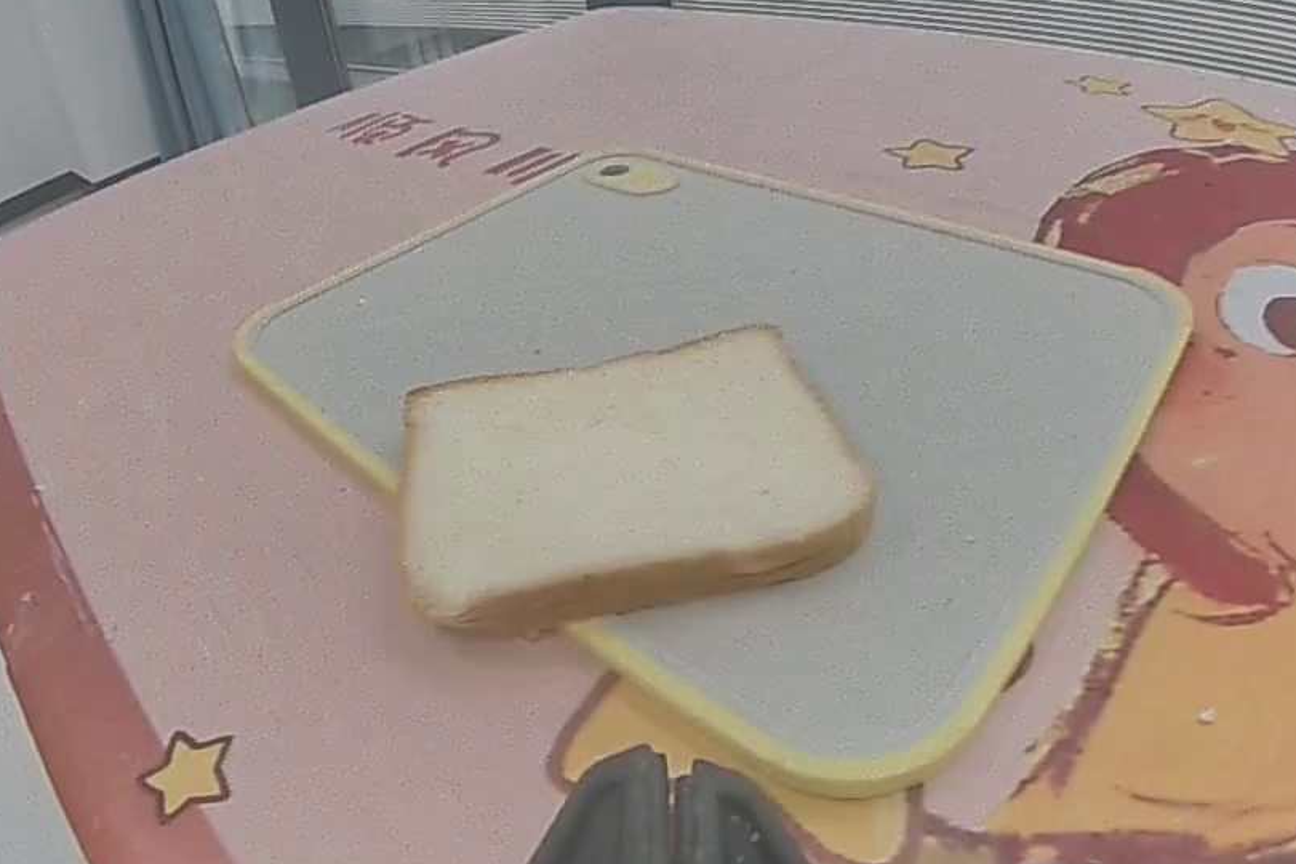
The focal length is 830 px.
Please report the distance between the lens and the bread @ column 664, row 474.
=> 18 centimetres.
